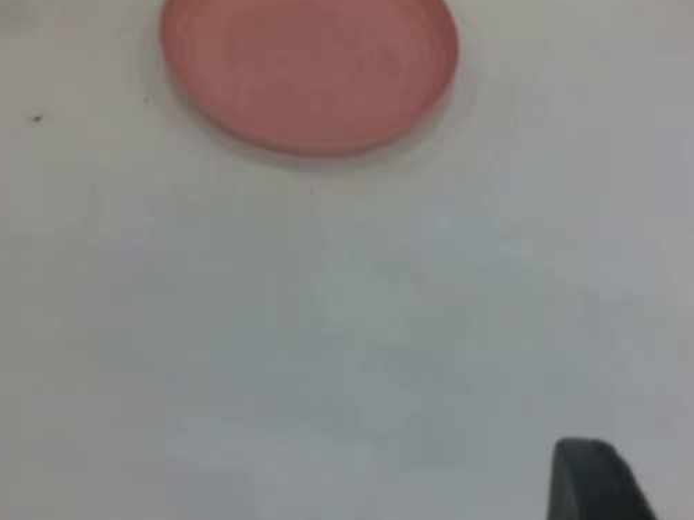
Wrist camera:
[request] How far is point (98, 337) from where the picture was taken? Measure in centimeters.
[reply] 46.7 centimeters
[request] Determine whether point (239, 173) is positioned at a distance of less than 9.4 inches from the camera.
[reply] no
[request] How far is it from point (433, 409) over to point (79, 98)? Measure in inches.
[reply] 12.1 inches
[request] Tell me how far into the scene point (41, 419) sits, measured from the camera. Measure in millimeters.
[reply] 439 millimeters
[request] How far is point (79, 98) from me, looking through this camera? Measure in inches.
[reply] 22.1 inches
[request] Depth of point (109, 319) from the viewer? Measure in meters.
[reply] 0.474 meters
